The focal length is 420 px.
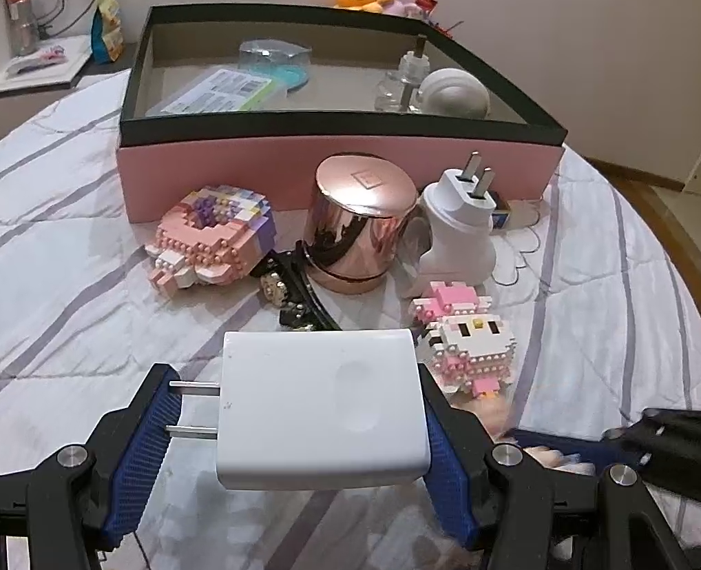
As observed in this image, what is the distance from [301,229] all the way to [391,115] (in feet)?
0.251

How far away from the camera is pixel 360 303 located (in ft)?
0.649

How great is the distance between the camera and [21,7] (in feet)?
2.548

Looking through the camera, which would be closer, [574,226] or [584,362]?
[584,362]

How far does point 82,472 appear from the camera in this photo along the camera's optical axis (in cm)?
6.5

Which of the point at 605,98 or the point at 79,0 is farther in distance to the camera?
the point at 605,98

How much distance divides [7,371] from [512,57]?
1857mm

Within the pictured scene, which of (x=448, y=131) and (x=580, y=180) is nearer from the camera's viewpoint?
(x=448, y=131)

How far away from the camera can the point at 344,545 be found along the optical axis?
125 mm

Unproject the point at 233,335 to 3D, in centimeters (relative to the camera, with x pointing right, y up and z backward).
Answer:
(-2.9, -1.3, -10.4)

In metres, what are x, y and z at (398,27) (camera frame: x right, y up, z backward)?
(0.059, 0.265, -0.385)

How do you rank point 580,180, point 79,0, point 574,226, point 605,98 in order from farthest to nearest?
point 605,98 → point 79,0 → point 580,180 → point 574,226

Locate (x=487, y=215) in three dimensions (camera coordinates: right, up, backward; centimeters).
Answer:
(6.3, 3.1, -18.6)

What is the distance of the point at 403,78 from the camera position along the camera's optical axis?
286mm

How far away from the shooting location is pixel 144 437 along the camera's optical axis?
0.085m

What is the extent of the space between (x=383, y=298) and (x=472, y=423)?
0.114 meters

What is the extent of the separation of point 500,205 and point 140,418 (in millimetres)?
234

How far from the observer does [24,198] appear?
0.189 metres

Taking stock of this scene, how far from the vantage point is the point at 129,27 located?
1.072m

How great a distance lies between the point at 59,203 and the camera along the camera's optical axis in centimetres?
19.3

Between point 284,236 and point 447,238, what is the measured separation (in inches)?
3.23

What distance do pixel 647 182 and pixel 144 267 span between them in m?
3.024

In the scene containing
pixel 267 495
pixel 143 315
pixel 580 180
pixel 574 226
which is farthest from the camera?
pixel 580 180
